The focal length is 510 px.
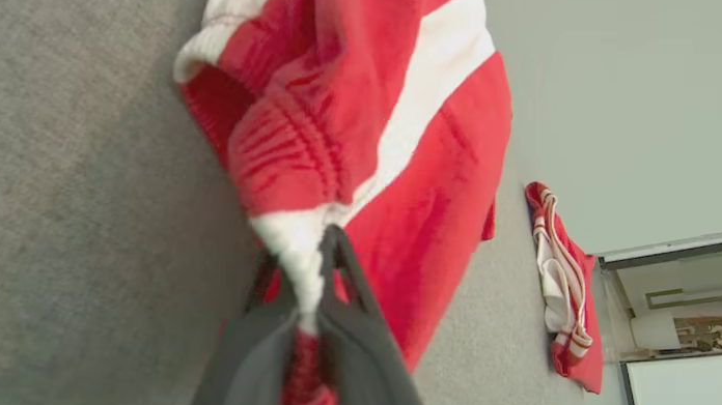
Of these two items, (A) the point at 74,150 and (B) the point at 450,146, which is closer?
(A) the point at 74,150

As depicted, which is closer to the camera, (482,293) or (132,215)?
(132,215)

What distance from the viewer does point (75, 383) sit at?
0.109 meters

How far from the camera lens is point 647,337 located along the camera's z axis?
4283 mm

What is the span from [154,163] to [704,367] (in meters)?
4.237

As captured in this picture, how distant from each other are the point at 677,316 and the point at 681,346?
23.8cm

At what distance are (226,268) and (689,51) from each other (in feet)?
3.141

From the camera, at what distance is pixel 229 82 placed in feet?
0.508

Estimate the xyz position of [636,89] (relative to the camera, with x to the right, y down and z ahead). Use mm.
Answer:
(476, -198, 952)

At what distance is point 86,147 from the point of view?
4.58 inches

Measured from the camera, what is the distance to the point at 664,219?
124.0 cm

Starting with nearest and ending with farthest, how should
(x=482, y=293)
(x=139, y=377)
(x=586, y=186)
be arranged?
(x=139, y=377) < (x=482, y=293) < (x=586, y=186)

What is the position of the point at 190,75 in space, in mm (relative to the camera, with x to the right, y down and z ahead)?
(-50, -38, 145)

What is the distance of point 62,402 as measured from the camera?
106 mm

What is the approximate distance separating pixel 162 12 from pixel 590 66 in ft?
2.978

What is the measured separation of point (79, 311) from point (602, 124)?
1.066 meters

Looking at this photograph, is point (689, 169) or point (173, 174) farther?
point (689, 169)

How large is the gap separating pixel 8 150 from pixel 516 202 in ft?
1.488

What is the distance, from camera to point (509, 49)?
89.7cm

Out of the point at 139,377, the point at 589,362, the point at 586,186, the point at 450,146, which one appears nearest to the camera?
the point at 139,377

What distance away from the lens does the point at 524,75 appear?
941mm

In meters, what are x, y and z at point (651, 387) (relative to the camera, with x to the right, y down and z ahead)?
(1.932, 1.243, 3.612)

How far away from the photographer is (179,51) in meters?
0.145
